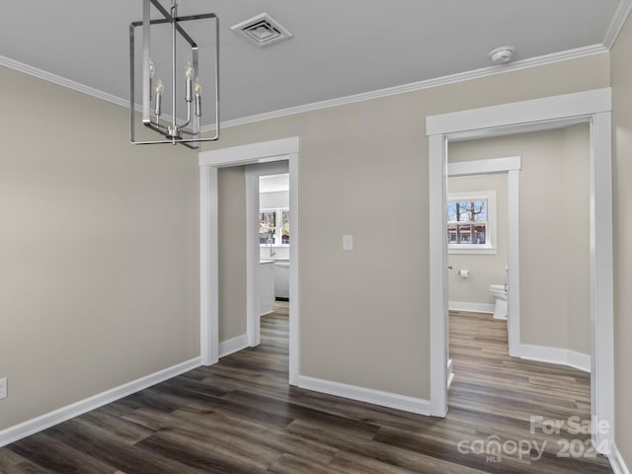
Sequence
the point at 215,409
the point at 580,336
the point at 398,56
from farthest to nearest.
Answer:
the point at 580,336, the point at 215,409, the point at 398,56

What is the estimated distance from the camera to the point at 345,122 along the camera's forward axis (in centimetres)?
310

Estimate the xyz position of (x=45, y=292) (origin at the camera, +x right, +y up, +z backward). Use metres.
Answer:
(-1.85, -0.38, -2.61)

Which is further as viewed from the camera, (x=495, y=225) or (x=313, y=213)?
(x=495, y=225)

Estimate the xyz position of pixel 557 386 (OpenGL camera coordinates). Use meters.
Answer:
(2.05, -1.27, -3.24)

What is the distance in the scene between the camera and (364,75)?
2.65 meters

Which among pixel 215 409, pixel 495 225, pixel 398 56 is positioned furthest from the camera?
pixel 495 225

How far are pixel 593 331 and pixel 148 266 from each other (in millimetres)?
3299

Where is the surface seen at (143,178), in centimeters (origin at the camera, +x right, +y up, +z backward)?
(-148, 50, -327)

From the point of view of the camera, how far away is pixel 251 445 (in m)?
2.41

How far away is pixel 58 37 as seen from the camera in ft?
6.97

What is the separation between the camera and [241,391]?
10.6 ft

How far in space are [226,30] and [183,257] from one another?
2.22m

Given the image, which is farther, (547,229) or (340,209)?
(547,229)

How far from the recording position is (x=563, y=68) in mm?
2365

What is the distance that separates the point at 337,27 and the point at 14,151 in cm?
217

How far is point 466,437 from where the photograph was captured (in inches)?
96.7

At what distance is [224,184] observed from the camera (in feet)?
13.8

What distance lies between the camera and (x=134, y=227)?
10.5 feet

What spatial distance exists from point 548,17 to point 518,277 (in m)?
2.81

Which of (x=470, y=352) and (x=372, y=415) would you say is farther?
(x=470, y=352)

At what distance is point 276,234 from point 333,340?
5247 mm

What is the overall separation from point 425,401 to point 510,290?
1967 mm
